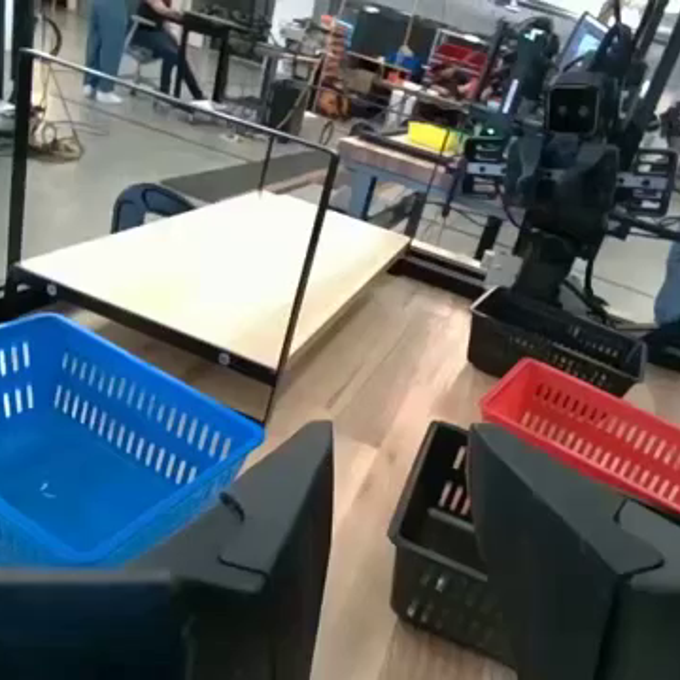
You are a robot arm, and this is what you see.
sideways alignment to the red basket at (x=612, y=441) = Right by 0.17 m
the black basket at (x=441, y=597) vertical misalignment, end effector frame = Down by 0.14 m
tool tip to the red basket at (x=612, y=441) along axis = 0.29 m
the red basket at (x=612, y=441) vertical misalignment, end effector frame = Down by 0.16 m
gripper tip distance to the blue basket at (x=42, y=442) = 0.28 m
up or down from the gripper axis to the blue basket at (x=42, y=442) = Down
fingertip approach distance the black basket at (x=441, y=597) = 0.12 m
